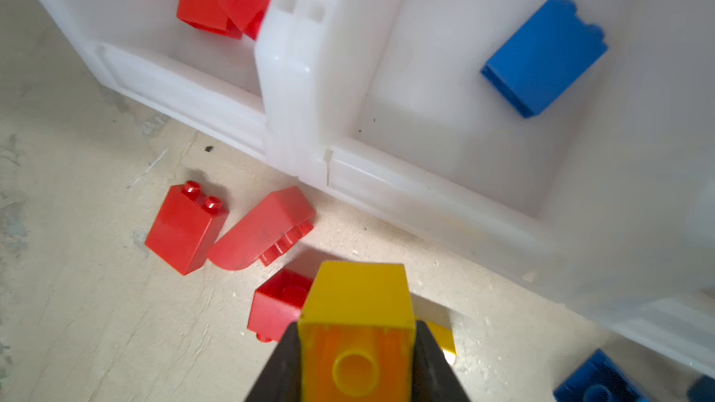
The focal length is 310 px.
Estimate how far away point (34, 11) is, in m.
0.216
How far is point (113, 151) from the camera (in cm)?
20.6
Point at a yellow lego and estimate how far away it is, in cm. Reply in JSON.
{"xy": [357, 315], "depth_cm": 9.0}
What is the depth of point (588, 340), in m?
0.153
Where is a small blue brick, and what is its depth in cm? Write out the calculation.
Position in the image: (556, 47)
Edges: (519, 29), (572, 82)
Size in the image = √((572 - 519)² + (82 - 29)²) = 75 px
Actual size ≈ 3.2 cm
Depth = focal length · actual size / size in the image = 310 · 3.2 / 75 = 13.2 cm
